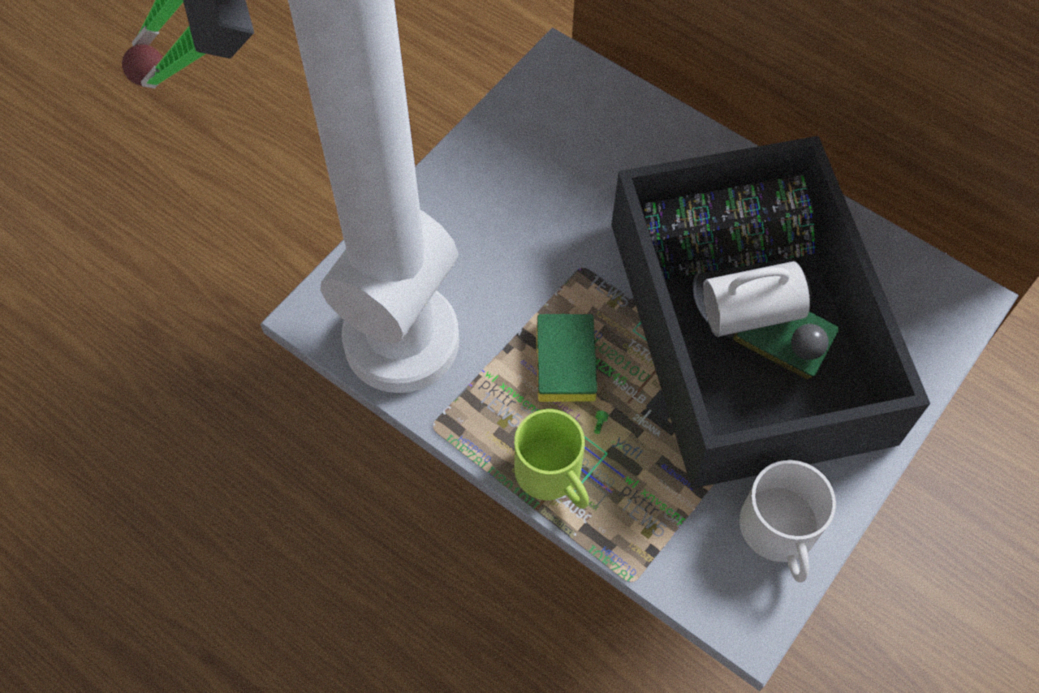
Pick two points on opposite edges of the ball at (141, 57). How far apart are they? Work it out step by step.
Physical size ≈ 4.0 cm
Endpoints: (127, 77), (150, 46)
Size in pixels = √((150 − 127)² + (77 − 46)²) = 39 px
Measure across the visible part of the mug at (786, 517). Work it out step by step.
Physical size ≈ 11.7 cm
Endpoints: (766, 558), (812, 466)
Size in pixels = √((812 − 766)² + (558 − 466)²) = 103 px
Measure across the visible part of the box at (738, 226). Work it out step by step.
Physical size ≈ 19.3 cm
Endpoints: (652, 242), (813, 213)
Size in pixels = √((813 − 652)² + (242 − 213)²) = 164 px
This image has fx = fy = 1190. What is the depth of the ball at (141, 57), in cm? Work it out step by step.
Depth = focal length × physical size ÷ size in pixels = 1190 × 4.0 ÷ 39 = 122.1 cm
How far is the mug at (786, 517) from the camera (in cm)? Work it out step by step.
Depth = focal length × physical size ÷ size in pixels = 1190 × 11.7 ÷ 103 = 135.2 cm
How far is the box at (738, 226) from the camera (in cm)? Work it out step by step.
Depth = focal length × physical size ÷ size in pixels = 1190 × 19.3 ÷ 164 = 140.0 cm
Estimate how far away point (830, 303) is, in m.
1.52
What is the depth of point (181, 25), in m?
2.83
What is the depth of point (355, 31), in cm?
94.5
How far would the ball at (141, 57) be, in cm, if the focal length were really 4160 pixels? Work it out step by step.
Depth = focal length × physical size ÷ size in pixels = 4160 × 4.0 ÷ 39 = 426.7 cm
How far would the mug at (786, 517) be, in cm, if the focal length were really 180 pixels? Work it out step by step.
Depth = focal length × physical size ÷ size in pixels = 180 × 11.7 ÷ 103 = 20.4 cm
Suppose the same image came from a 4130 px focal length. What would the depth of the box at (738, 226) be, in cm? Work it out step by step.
Depth = focal length × physical size ÷ size in pixels = 4130 × 19.3 ÷ 164 = 486.0 cm
